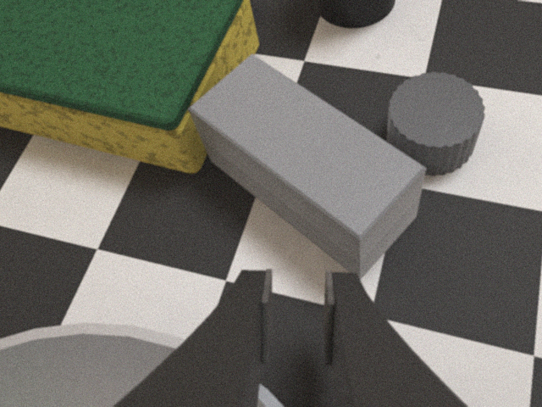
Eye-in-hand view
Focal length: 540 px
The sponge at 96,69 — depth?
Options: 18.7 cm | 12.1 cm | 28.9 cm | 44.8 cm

18.7 cm

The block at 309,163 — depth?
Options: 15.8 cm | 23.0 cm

15.8 cm

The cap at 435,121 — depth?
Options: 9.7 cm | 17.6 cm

17.6 cm

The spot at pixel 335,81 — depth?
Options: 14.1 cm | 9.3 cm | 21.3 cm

21.3 cm

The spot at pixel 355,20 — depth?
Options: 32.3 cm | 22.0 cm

22.0 cm

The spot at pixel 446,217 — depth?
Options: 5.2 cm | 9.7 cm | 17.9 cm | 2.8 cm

17.9 cm

